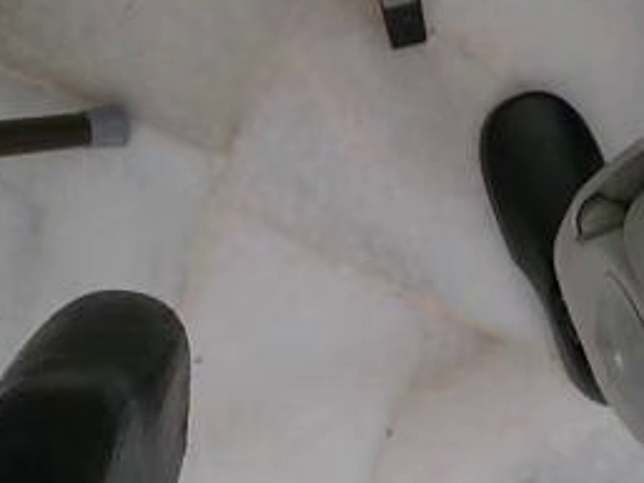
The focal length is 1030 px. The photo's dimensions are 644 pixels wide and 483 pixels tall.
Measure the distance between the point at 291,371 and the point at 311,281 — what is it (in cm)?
6.0

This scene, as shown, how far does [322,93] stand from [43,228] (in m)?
0.197

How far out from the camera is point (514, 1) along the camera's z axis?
0.605 metres

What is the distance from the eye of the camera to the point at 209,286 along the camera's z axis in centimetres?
64.8

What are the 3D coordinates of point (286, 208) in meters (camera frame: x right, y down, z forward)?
(-0.020, -0.020, 0.635)

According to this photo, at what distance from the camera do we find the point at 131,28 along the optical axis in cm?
62.8

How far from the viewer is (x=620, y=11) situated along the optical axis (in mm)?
600

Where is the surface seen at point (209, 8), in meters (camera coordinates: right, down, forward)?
(-0.067, -0.141, 0.622)

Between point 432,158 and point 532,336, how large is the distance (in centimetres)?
12.7

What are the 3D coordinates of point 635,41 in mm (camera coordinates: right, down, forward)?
(188, -120, 602)

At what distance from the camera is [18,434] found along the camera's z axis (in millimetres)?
71

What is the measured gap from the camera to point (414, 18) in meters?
0.589

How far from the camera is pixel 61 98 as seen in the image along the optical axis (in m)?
0.639

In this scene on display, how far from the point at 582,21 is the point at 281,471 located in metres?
0.338

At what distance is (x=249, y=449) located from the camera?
0.659 meters

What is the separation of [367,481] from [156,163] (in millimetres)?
242

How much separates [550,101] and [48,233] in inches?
12.71

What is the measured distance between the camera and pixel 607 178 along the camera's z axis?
35.9cm
